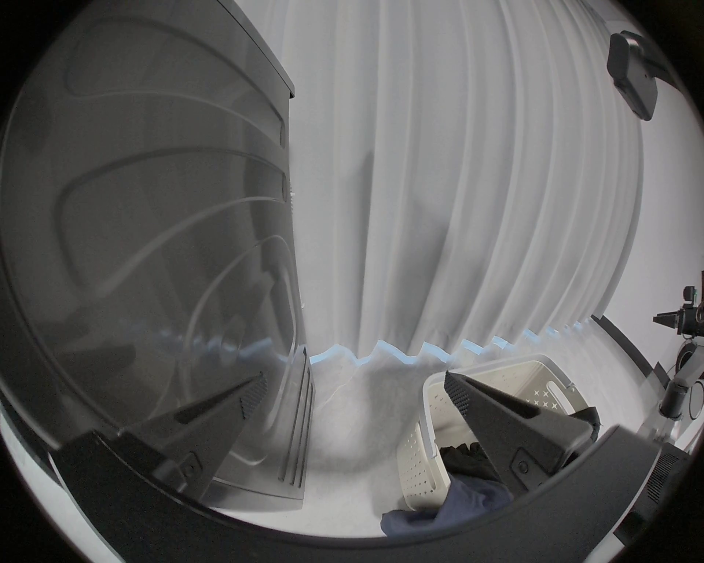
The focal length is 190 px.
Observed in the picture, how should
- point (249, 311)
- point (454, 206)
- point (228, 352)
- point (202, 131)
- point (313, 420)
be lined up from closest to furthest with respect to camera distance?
point (202, 131)
point (228, 352)
point (249, 311)
point (454, 206)
point (313, 420)

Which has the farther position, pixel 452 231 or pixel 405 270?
pixel 405 270

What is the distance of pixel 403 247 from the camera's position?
1.982 ft

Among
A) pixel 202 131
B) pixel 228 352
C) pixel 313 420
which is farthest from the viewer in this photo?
pixel 313 420

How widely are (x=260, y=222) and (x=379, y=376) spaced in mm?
685

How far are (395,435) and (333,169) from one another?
2.667 feet

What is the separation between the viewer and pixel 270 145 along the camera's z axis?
8.04 inches

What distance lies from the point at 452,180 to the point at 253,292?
52.5 centimetres

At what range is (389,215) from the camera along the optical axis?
527 millimetres

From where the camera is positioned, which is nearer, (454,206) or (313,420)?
(454,206)

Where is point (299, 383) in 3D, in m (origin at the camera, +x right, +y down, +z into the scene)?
(-0.117, 0.230, 0.387)

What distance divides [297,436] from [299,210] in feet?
1.766

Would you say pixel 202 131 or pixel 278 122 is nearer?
pixel 202 131

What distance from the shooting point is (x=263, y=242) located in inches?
8.65

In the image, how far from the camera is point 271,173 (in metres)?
0.223

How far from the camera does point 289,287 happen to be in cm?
33.5

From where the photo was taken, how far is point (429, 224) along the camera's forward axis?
52.4cm

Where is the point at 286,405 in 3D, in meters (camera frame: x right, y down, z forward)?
(-0.114, 0.218, 0.287)

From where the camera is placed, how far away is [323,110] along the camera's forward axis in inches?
15.25

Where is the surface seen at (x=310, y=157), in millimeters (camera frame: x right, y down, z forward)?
(-104, -314, 427)

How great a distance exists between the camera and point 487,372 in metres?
0.328

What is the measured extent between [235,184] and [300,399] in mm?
434

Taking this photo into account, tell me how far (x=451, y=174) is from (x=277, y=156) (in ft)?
1.417
